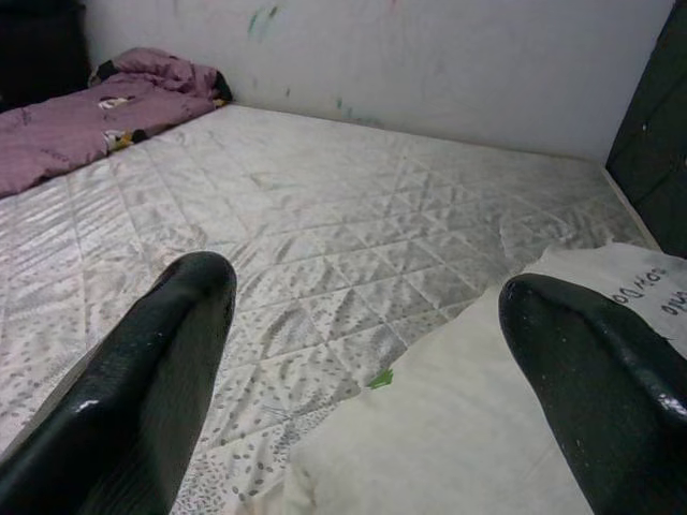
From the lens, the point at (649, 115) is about 105.7 cm away.
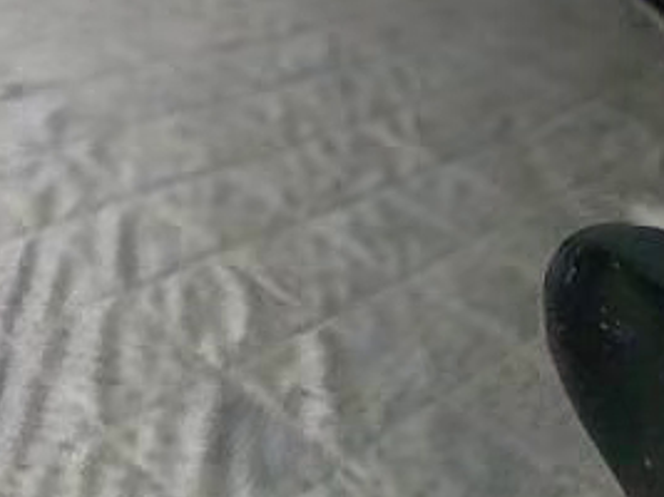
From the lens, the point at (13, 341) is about 62.0 cm away.
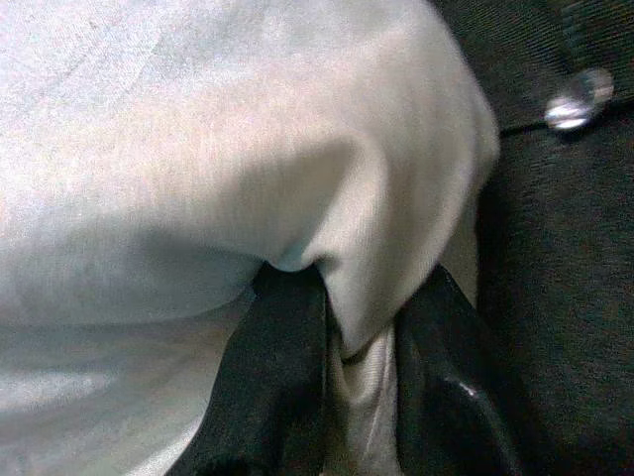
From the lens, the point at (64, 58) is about 9.7 cm away.
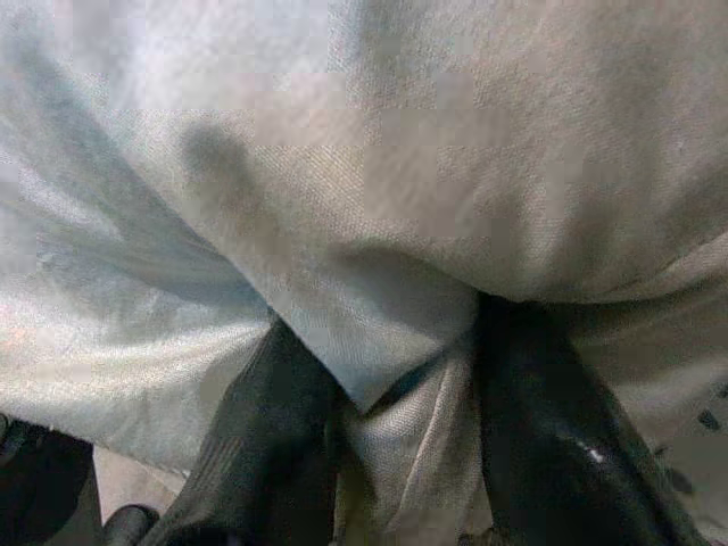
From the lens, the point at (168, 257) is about 8.4 cm away.
